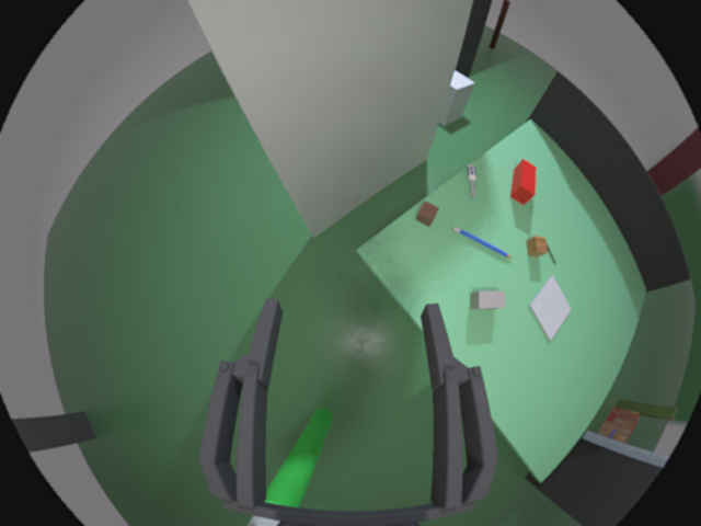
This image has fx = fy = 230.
- Please report the left/right offset of the cube at (427, 214) from the gripper.
- Right: 13.8 cm.
- How far apart are the fingertips and the block at (487, 299)?
- 32.7 cm.
- I need the approach-axis distance from the fingertips to the cube at (427, 214).
- 27.5 cm.
- How far must you still advance to be level with the pencil?
- 24.5 cm.
- With respect to the gripper, is the pencil located on the left or on the right?
- Right.
